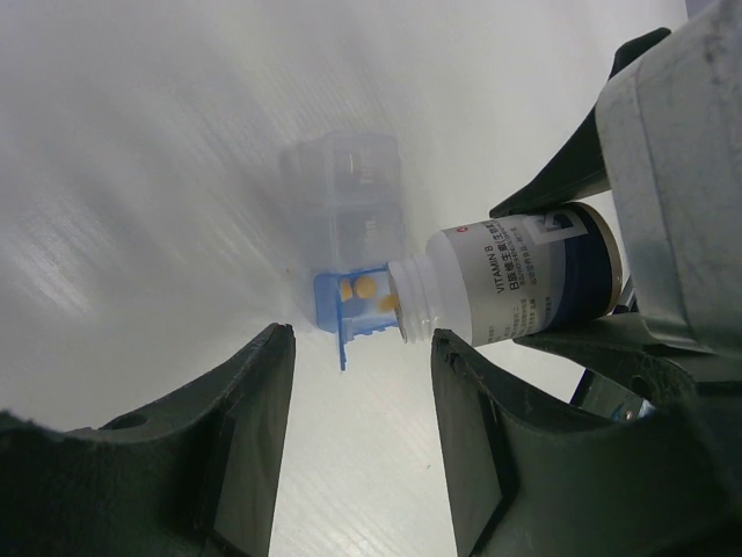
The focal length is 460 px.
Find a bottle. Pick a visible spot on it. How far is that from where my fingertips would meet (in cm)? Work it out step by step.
Where the fingertips would meet: pixel (361, 336), depth ≈ 14.9 cm
Bottle: pixel (508, 277), depth ≈ 16.8 cm
Ahead = object depth − fingertip depth = 16.8 − 14.9 = 1.9 cm
Right of the fingertips ≈ 5.4 cm
Down from the fingertips ≈ -1.9 cm
Total distance = √(ahead² + right² + down²) = √(1.9² + 5.4² + (-1.9)²) = 6.0 cm
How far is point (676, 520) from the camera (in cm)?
3.9
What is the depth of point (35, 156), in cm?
13.6
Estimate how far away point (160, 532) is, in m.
0.059
